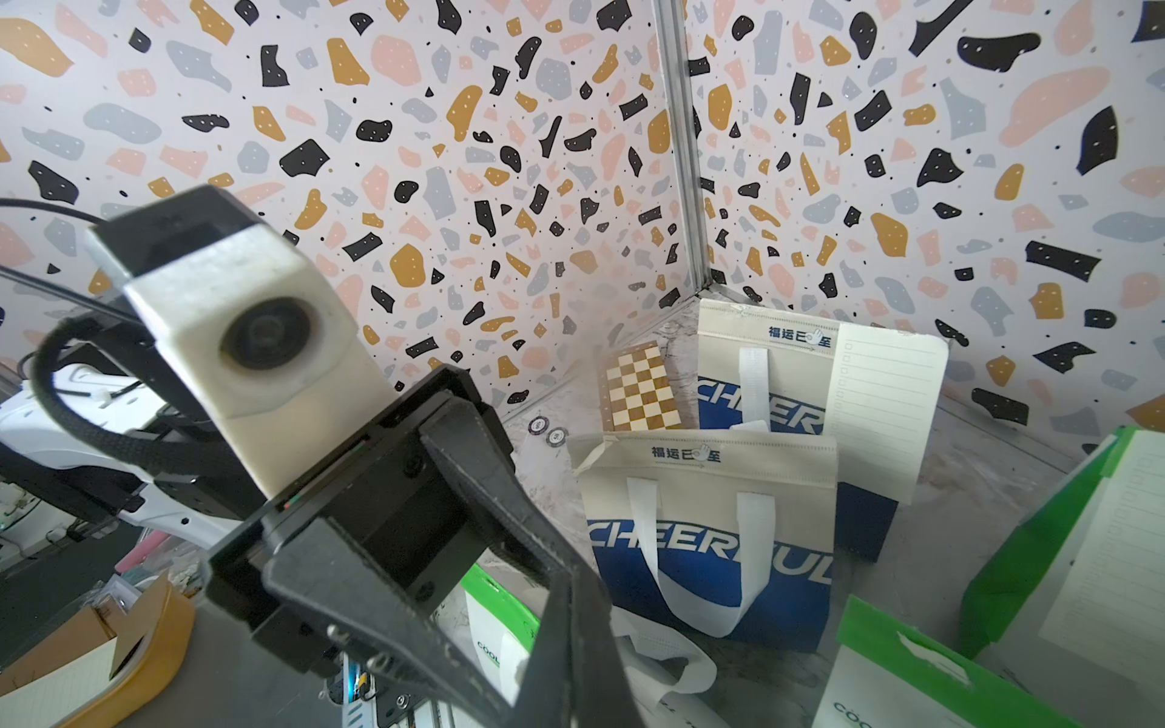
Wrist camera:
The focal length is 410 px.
the blue-and-white bag seen at (730, 496) camera depth ... 31.2 centimeters
the blue-and-white bag seen at (730, 496) width (real) ... 19.0 centimeters
the chessboard seen at (637, 398) observed depth ... 67.5 centimeters
